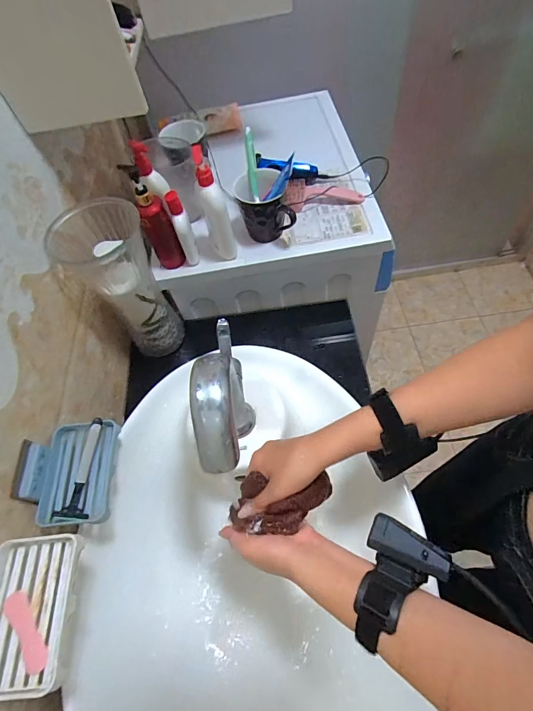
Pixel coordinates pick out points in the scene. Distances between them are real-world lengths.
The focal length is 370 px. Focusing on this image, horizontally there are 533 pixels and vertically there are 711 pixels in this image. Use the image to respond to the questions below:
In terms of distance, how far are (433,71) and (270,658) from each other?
4.736ft

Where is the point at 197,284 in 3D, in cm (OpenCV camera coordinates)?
(-13.6, -13.9, 71.8)

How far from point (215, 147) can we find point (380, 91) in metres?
0.588

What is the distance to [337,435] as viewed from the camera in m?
0.370

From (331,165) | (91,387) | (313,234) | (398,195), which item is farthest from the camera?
(398,195)

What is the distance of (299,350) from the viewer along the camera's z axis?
73.7 cm

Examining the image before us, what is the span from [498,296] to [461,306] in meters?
0.168

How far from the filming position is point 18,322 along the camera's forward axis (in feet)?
1.513

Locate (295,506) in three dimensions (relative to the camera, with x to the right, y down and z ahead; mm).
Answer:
(31, 159, 384)

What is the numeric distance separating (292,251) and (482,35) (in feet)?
3.036

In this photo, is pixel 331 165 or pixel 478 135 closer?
pixel 331 165

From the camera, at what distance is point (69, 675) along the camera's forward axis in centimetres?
39.8

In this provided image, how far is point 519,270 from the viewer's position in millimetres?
1609

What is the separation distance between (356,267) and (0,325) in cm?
60.7

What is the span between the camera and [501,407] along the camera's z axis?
0.330m

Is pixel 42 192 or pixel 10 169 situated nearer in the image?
pixel 10 169

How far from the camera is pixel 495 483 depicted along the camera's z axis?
42.4cm

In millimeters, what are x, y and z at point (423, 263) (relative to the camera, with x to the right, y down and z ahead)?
(689, -406, 1606)

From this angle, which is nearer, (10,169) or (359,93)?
(10,169)

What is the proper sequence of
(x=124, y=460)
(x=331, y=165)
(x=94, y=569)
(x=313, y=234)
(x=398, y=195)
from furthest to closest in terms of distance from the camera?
(x=398, y=195) > (x=331, y=165) > (x=313, y=234) > (x=124, y=460) > (x=94, y=569)

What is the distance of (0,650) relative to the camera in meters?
0.346

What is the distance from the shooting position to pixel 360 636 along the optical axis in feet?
0.996

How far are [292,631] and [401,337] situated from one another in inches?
47.93
